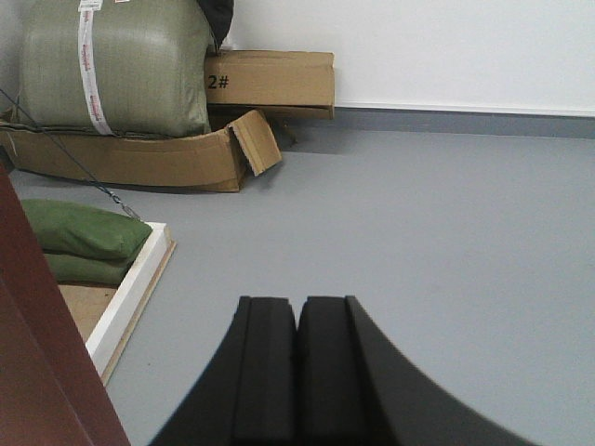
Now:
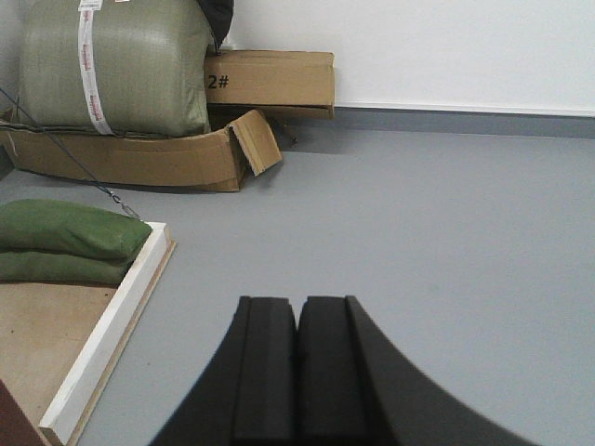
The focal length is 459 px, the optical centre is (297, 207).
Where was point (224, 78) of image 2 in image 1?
[224, 78]
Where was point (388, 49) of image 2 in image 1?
[388, 49]
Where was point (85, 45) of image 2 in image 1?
[85, 46]
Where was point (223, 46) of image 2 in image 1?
[223, 47]
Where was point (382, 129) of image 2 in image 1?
[382, 129]
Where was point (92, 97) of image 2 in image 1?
[92, 97]
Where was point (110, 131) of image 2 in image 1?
[109, 131]
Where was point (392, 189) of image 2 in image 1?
[392, 189]
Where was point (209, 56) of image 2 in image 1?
[209, 56]
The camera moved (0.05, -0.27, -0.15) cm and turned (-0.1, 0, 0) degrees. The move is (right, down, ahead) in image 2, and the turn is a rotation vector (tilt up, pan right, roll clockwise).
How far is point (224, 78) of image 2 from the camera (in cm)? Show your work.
Same point in image 1: (224, 78)
Lens distortion: small
Corrected for the turn = (224, 78) rotated by (0.1, 0, 0) degrees = (224, 77)
Parallax in y = 77 - 78 = -1 px, too small to triangulate
Estimated depth ≈ 178.7 cm
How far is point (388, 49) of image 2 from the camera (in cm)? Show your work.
Same point in image 1: (388, 49)
Lens distortion: small
Corrected for the turn = (388, 49) rotated by (0.1, 0, 0) degrees = (388, 48)
Parallax in y = 48 - 49 = -1 px, too small to triangulate
Estimated depth ≈ 192.1 cm
